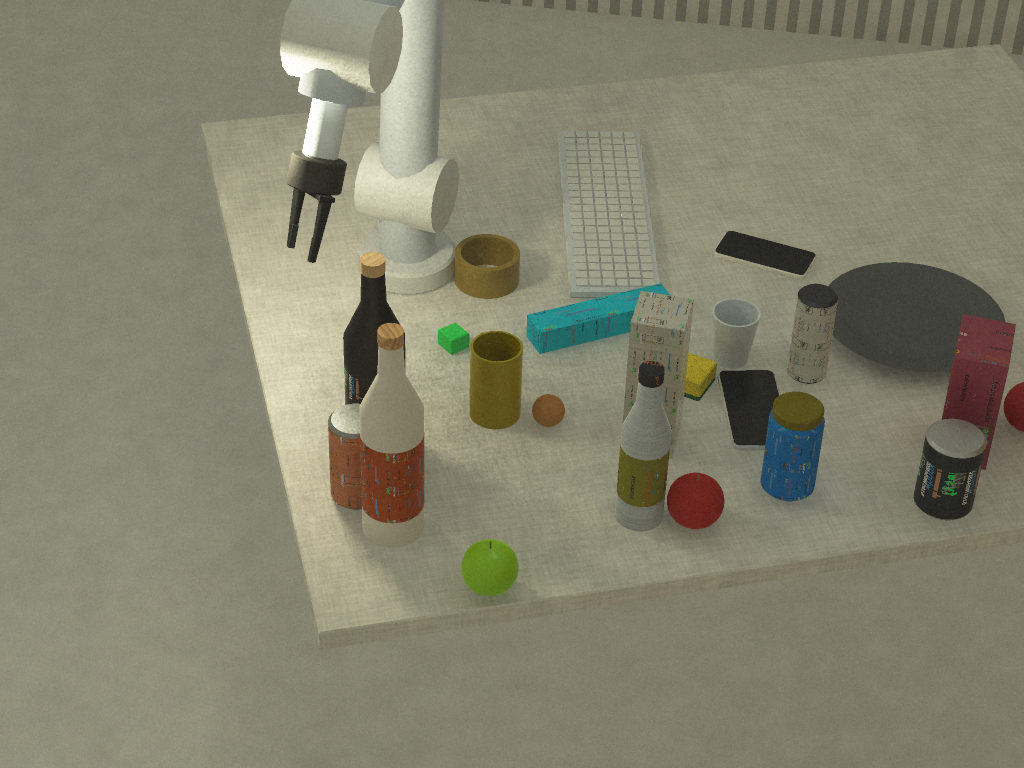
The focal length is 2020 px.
The can at pixel (x=949, y=469) sits 2.5m from the camera.
The phone at pixel (x=748, y=405) and the mug at pixel (x=495, y=379) are 0.3m apart.
The distance of the box at pixel (x=979, y=374) from the spot at pixel (x=524, y=78) is about 2.8m.
